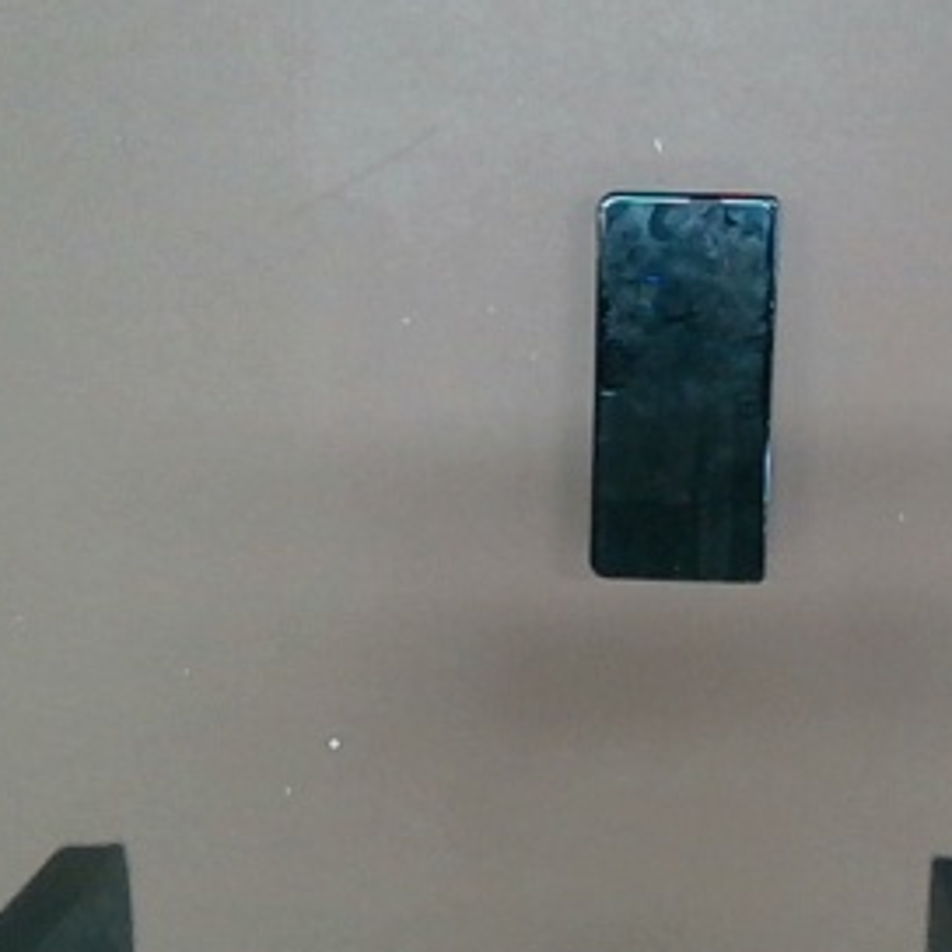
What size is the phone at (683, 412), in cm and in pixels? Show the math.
True size ≈ 15.5 cm
Opposite edges: (679, 580), (689, 195)
Size in the image = √((689 - 679)² + (580 - 195)²) = 385 px
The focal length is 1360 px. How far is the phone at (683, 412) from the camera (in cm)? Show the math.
Distance from the camera = focal length × true size / size in the image = 1360 × 15.5 / 385 = 54.8 cm
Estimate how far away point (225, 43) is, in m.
0.53
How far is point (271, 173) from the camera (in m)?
0.54
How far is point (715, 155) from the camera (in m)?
0.54
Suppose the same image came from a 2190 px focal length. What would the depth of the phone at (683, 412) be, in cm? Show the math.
Distance from the camera = focal length × true size / size in the image = 2190 × 15.5 / 385 = 88.2 cm
